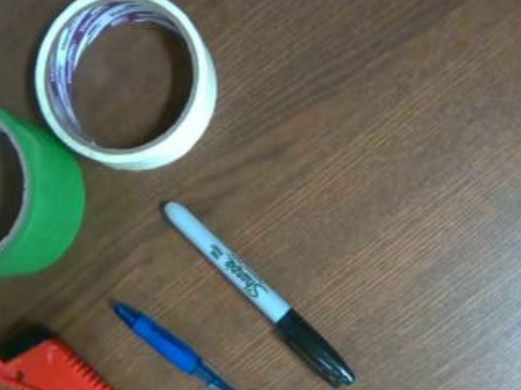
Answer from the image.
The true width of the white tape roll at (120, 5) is 9.4 centimeters.
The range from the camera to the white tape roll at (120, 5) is 27.6 centimeters.
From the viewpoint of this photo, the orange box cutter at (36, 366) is 28.3 centimeters away.
